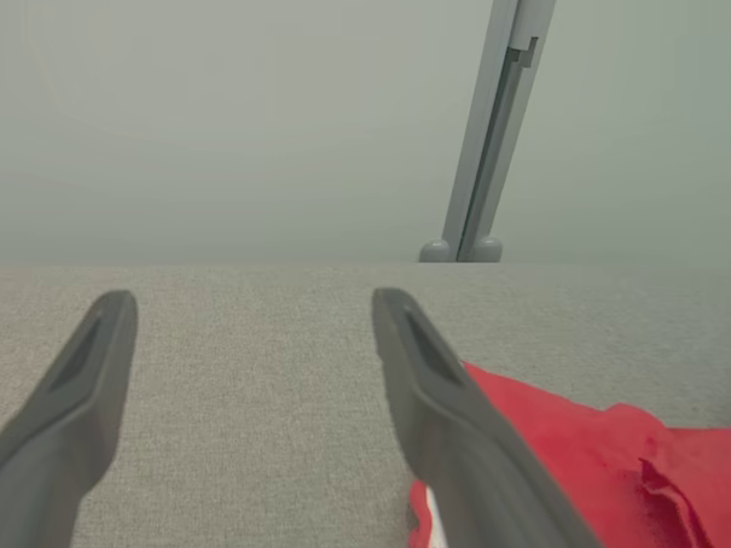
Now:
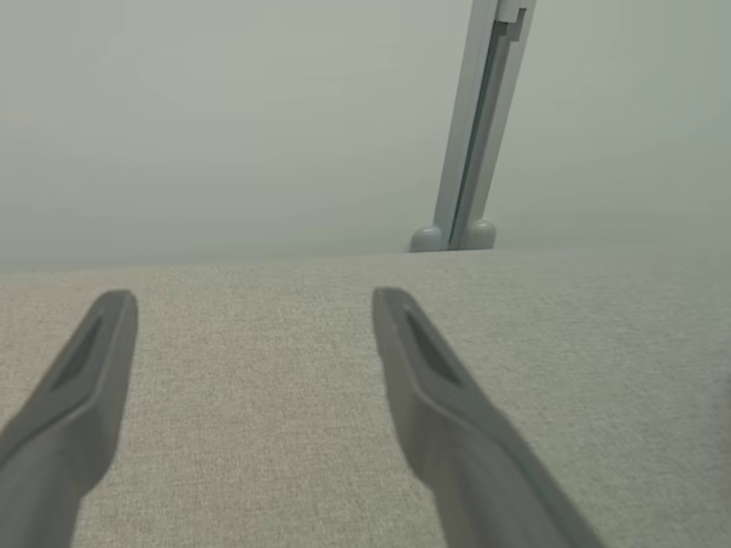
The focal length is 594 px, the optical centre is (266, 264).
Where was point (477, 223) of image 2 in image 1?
[485, 240]
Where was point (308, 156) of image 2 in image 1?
[325, 168]
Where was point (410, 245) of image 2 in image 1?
[419, 256]
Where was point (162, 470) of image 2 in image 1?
[191, 440]
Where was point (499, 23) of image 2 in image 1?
[512, 50]
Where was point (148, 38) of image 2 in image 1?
[179, 51]
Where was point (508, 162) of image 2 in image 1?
[515, 181]
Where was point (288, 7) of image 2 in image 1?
[312, 28]
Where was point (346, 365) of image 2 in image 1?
[357, 357]
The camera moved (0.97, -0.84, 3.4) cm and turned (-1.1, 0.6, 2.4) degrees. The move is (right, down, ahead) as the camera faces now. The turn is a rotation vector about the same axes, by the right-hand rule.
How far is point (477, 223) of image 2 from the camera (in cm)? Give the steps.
Match in image 1: (485, 240)
Lens distortion: small
With the camera's turn undone = (485, 240) rotated by (1.1, -0.6, -2.4) degrees = (477, 220)
Parallax in y = 220 - 223 = -3 px, too small to triangulate
Depth by eye ≈ 78.7 cm
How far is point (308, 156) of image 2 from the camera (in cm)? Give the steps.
Match in image 1: (325, 168)
Lens distortion: small
With the camera's turn undone = (325, 168) rotated by (1.1, -0.6, -2.4) degrees = (315, 154)
Parallax in x = 315 - 308 = 7 px, too small to triangulate
Depth by eye ≈ 69.8 cm
